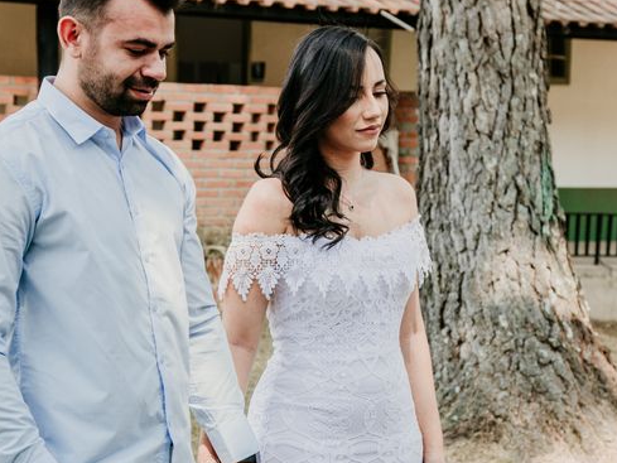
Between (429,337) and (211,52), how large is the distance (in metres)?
12.1

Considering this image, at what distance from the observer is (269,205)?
2.48m

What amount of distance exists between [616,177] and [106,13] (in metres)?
13.0

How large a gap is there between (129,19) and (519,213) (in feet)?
12.6

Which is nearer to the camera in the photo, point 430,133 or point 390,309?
point 390,309

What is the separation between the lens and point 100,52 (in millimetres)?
1911

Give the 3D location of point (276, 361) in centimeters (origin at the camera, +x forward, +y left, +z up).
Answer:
(254, 8, -34)

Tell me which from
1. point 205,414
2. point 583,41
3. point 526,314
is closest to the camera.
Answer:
point 205,414

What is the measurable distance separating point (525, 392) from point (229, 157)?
19.3 feet

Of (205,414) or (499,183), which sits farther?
(499,183)

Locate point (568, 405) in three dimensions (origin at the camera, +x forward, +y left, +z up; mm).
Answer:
(5318, -1425, -955)

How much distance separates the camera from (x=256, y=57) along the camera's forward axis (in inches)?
506

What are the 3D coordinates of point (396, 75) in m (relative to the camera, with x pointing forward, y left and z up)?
(12.71, -1.15, 2.04)

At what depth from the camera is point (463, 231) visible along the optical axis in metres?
5.47

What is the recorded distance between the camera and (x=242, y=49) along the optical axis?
12957mm

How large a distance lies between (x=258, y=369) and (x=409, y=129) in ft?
13.1

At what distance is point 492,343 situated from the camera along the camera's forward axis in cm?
536

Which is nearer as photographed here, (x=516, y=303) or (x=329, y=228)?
(x=329, y=228)

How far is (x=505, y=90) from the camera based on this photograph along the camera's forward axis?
547 cm

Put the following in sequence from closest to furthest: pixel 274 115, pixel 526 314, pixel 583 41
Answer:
pixel 526 314 → pixel 274 115 → pixel 583 41

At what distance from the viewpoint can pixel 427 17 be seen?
5667mm

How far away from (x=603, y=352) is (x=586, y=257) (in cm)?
593

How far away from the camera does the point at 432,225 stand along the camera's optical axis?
5.59 metres
